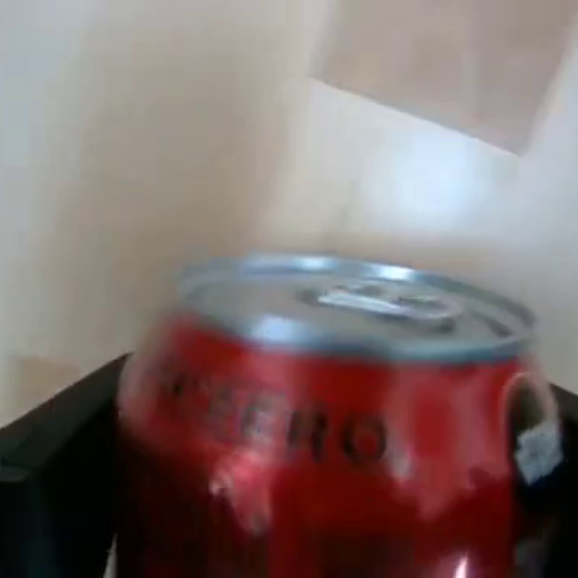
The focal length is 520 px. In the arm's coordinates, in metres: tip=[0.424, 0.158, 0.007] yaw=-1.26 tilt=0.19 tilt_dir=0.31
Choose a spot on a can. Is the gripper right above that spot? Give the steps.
Can: pixel (341, 423)
Going straight down, the gripper lands at: (315, 378)
Error right in the picture ≈ -0.002 m
Error up in the picture ≈ 0.011 m, ignoring height (the point only appears below the landing spot because of the viewpoint)
Picture right, in the arm's axes = (cos(yaw), sin(yaw)) = (cos(-1.26), sin(-1.26)) = (0.306, -0.952)
Picture up, in the arm's axes = (-sin(yaw), cos(yaw)) = (0.952, 0.306)
Move = error right × picture right + error up × picture up = -0.002 × (0.306, -0.952) + 0.011 × (0.952, 0.306) = (0.010, 0.005) m
New position = tip + move = (0.424, 0.158) + (0.010, 0.005) = (0.434, 0.163) m
Distance to move = √(0.010² + 0.005²) = 0.011 m
Lined up (within 0.02 m)? 0.011 < 0.02, so yes
